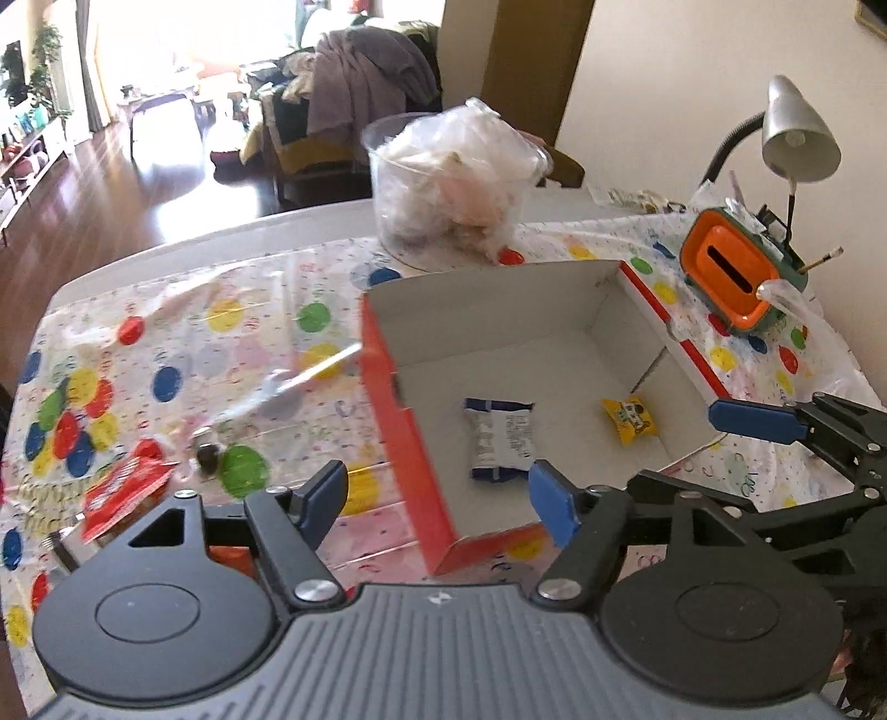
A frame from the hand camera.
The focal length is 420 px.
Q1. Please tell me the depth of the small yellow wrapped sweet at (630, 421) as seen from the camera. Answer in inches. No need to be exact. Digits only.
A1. 15

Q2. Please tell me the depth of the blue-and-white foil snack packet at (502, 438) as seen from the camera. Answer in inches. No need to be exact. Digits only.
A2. 14

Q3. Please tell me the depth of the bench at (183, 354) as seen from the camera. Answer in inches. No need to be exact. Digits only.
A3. 15

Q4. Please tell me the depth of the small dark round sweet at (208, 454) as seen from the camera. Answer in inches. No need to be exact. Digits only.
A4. 13

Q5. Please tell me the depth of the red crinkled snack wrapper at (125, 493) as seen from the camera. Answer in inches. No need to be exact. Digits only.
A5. 9

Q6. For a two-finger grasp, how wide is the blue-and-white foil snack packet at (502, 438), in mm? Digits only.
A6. 54

